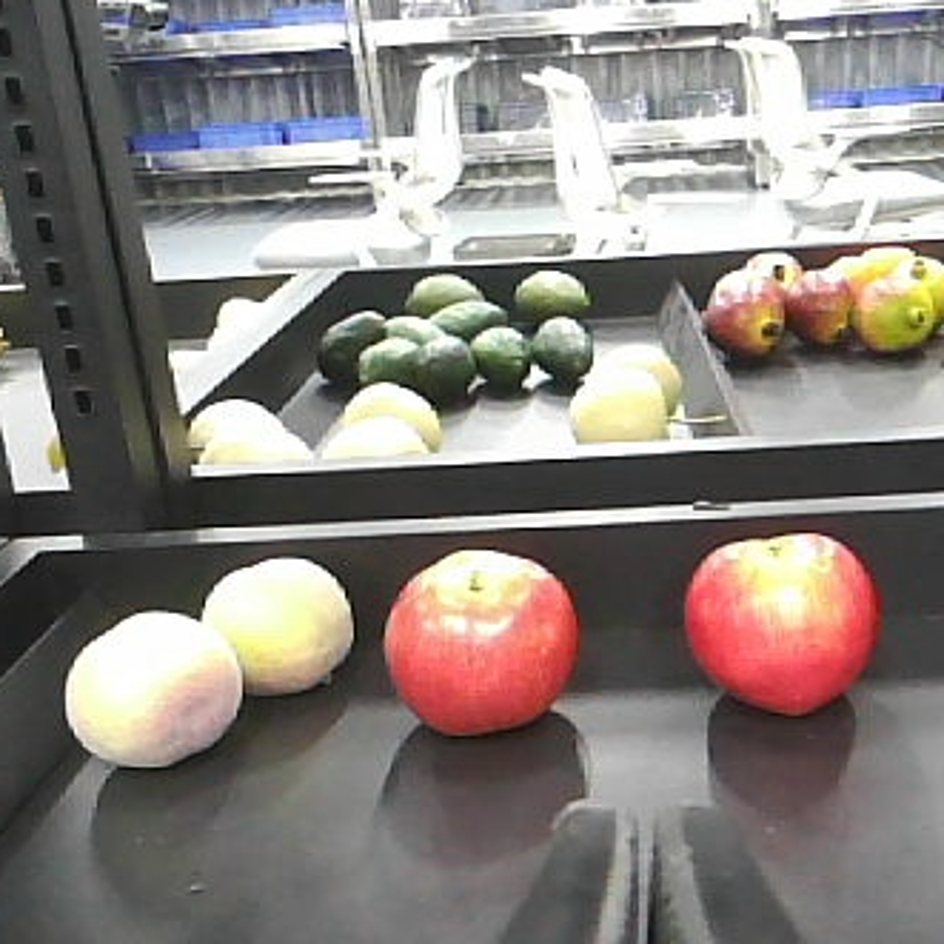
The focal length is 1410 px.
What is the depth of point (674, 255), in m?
1.536
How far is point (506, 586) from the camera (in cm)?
70.6
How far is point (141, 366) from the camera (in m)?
0.849
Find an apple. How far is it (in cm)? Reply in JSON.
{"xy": [782, 608], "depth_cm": 69.0}
